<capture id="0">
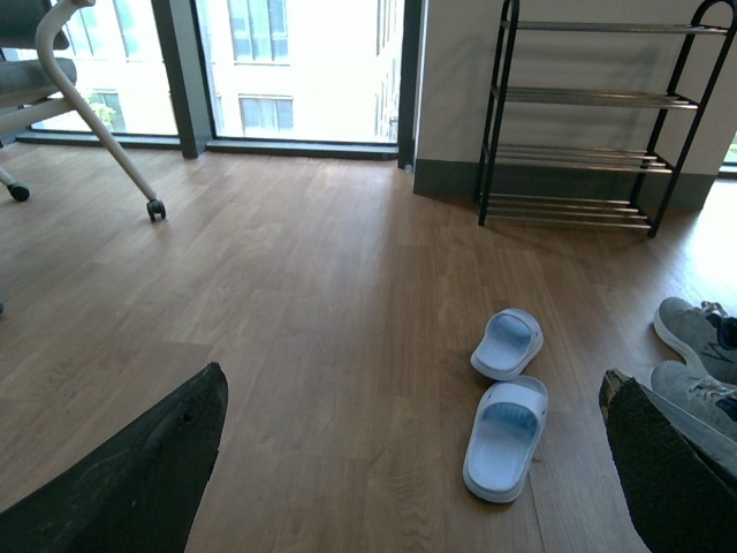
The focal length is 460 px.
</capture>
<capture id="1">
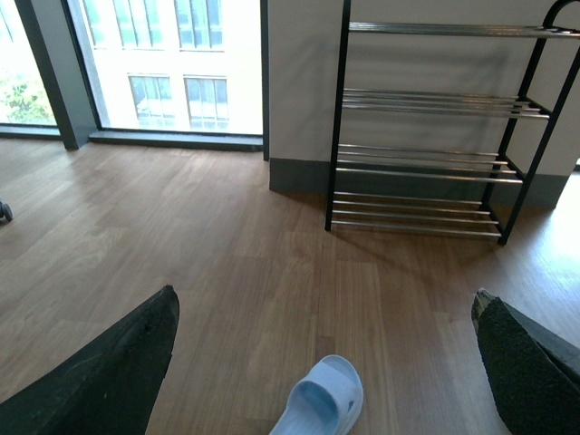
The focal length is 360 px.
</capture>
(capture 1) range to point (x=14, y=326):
73.5 cm
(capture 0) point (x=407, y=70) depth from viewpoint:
153.7 cm
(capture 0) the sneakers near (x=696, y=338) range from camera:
82.8 cm
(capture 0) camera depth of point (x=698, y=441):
7.4 cm
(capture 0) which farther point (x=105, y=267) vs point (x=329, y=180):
Point (x=329, y=180)
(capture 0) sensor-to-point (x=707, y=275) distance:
104.7 cm
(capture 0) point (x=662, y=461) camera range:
7.8 cm
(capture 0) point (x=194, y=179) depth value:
168.1 cm
